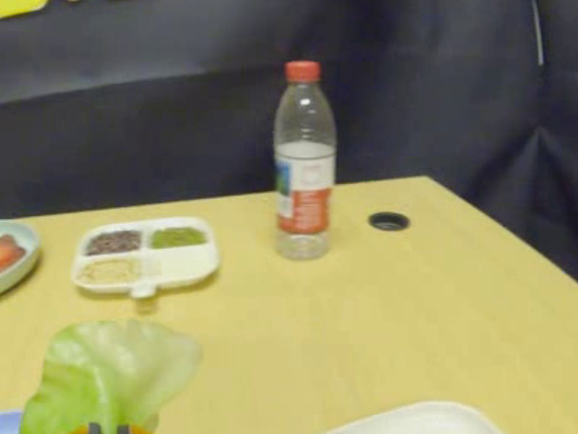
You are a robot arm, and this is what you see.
<question>Estimate depth: point [241, 208]. In millimeters, please. Digits only.</question>
<answer>683</answer>
<question>Estimate how far from the lens point [330, 400] is. In millimeters, please. Digits only.</question>
<answer>325</answer>
<question>Which one is farther, camera-wise: point [33, 58] or point [469, 25]?</question>
<answer>point [469, 25]</answer>
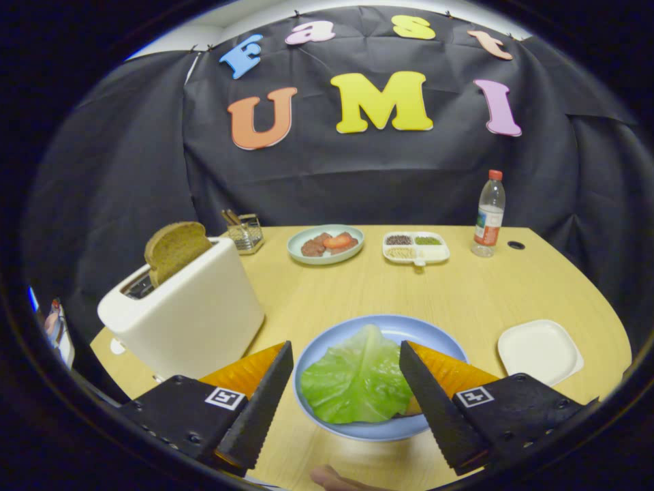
<question>Estimate depth: point [321, 385]. In millimeters, please. Digits only.</question>
<answer>195</answer>
<question>Estimate how far from the lens point [415, 286] is. In millimeters, please. Digits only.</question>
<answer>390</answer>
<question>Which one is farther, camera-wise: point [419, 170] or point [413, 285]?</question>
<answer>point [419, 170]</answer>
